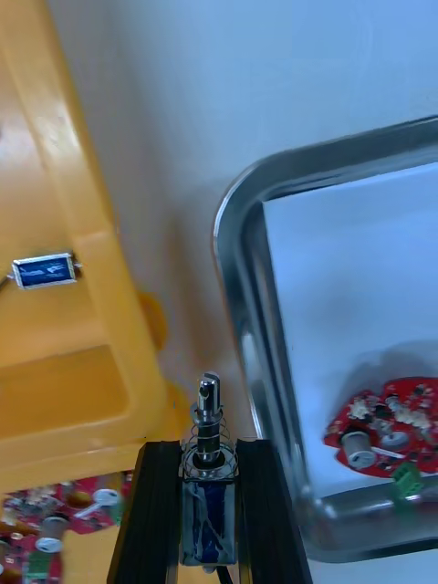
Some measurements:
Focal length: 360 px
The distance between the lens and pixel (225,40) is 7 inches.
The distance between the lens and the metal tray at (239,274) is 7 inches.
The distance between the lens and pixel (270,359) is 8 inches.
